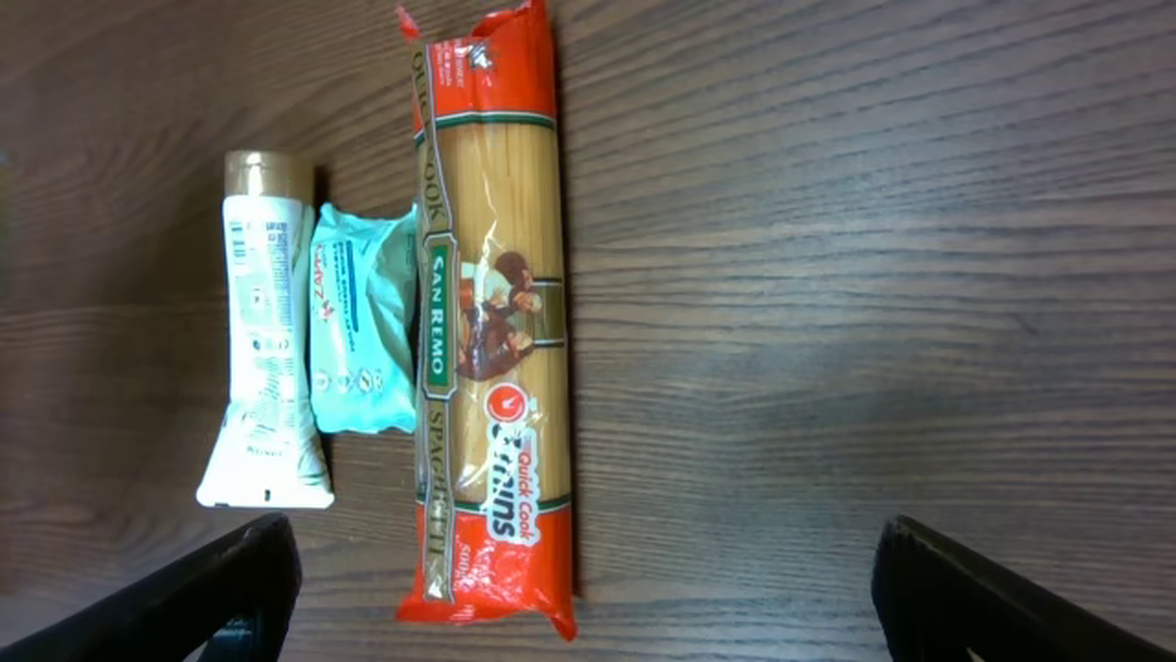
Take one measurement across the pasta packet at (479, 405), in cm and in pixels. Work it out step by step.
Real size ≈ 27.4 cm
Edge pixels: (467, 38), (486, 618)
Size in pixels = sqrt((486 - 467)^2 + (618 - 38)^2) = 580 px
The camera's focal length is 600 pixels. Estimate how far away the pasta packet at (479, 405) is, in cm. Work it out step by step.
Depth = focal length * real size / size in pixels = 600 * 27.4 / 580 = 28.3 cm
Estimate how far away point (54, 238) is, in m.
0.489
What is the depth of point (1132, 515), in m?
0.215
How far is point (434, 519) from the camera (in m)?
0.288
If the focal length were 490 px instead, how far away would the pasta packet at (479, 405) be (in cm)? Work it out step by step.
Depth = focal length * real size / size in pixels = 490 * 27.4 / 580 = 23.1 cm
